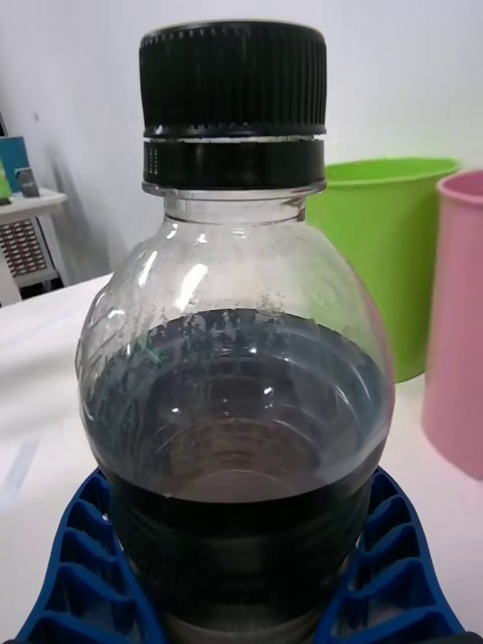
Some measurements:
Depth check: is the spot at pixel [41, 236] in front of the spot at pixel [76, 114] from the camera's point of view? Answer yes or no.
no
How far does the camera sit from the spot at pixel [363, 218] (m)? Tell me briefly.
0.36 metres or so.
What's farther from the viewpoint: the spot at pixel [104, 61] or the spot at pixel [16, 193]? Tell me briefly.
The spot at pixel [16, 193] sits farther back.
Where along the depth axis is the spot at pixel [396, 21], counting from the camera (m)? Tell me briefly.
The spot at pixel [396, 21] sits about 0.43 metres away.
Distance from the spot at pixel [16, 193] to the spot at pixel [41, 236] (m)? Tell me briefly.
Just about 1.62 metres.
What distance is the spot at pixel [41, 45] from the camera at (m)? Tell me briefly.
Looks like 1.47 metres.
